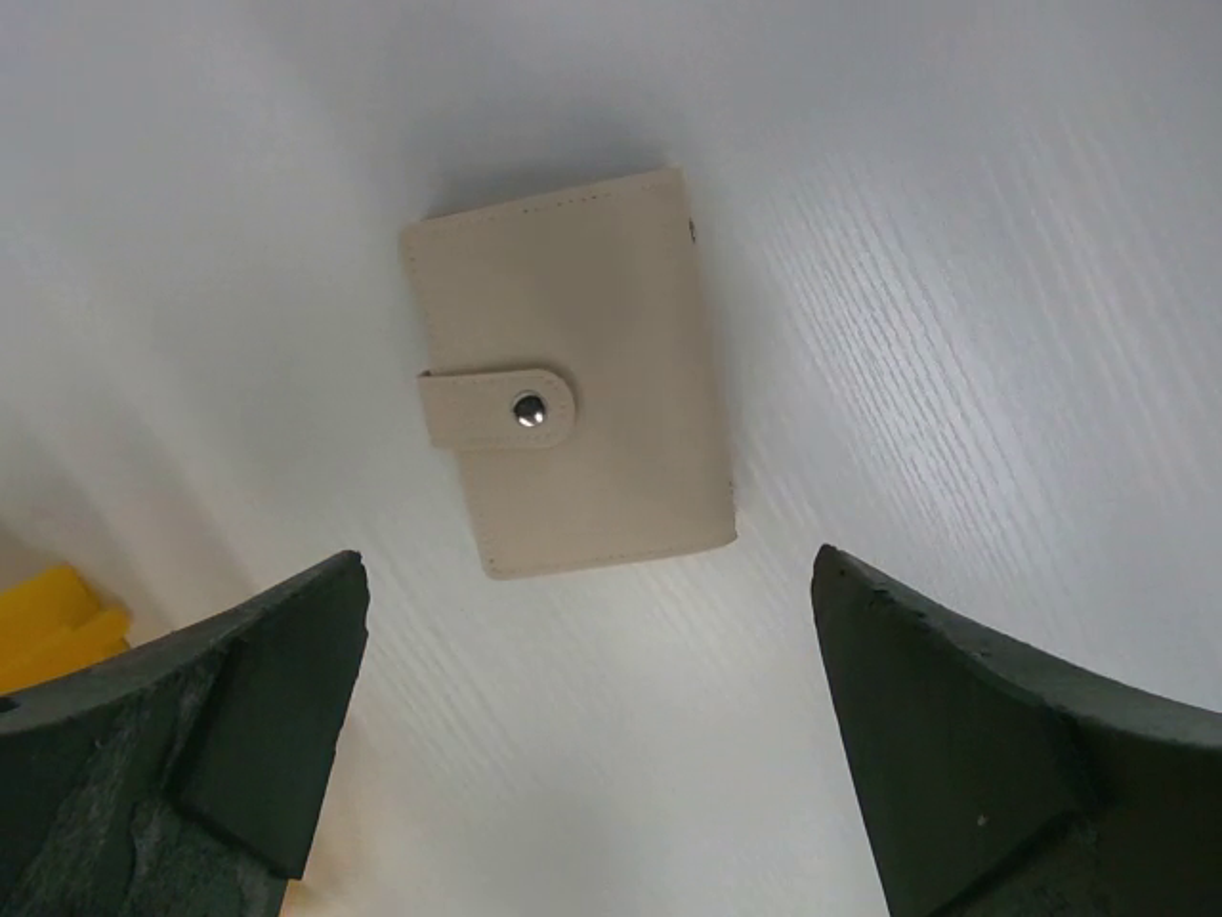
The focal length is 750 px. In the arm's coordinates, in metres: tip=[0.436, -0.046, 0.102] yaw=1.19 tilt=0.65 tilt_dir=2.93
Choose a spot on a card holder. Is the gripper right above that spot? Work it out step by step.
Card holder: pixel (569, 396)
Where the gripper would land: (625, 478)
Offset right in the image ≈ -0.015 m
Offset up in the image ≈ 0.024 m
Image right, in the arm's axes = (cos(yaw), sin(yaw)) = (cos(1.19), sin(1.19)) = (0.372, 0.928)
Image up, in the arm's axes = (-sin(yaw), cos(yaw)) = (-0.928, 0.372)
Move = offset right · image right + offset up · image up = -0.015 · (0.372, 0.928) + 0.024 · (-0.928, 0.372) = (-0.028, -0.005) m
Goal = tip + move = (0.436, -0.046) + (-0.028, -0.005) = (0.408, -0.051) m
Distance to move = √((-0.028)² + (-0.005)²) = 0.028 m
Lined up (within 0.02 m)? 0.028 ≥ 0.02, so no
